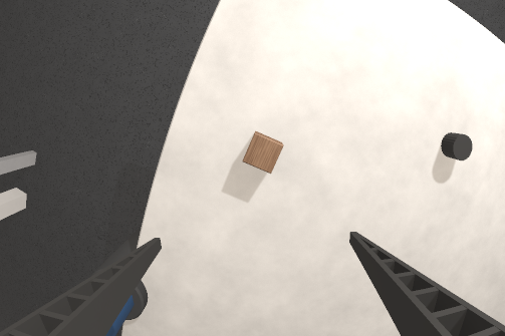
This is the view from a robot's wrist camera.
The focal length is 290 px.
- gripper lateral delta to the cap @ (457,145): right: 24 cm
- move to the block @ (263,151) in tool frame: right: 0 cm, then up: 4 cm, then forward: 15 cm
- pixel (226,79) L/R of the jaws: left
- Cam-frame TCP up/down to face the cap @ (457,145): up
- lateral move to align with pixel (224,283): left: 5 cm
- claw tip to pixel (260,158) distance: 15 cm
